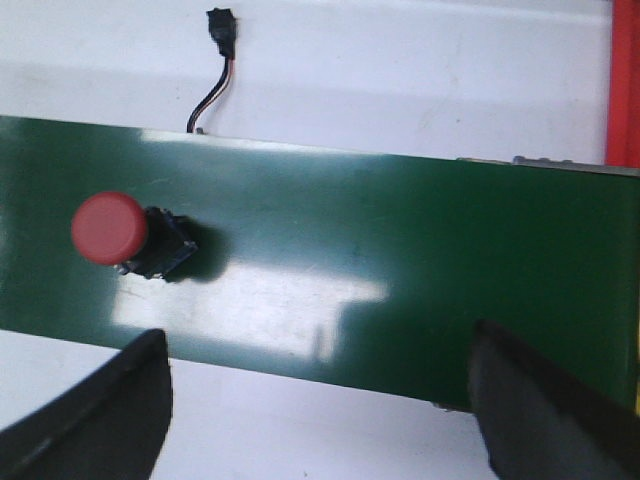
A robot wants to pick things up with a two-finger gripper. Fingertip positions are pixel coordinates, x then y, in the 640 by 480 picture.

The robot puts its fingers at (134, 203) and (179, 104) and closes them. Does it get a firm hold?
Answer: No

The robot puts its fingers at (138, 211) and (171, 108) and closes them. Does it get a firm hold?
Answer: No

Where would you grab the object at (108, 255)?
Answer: [[117, 291], [154, 184]]

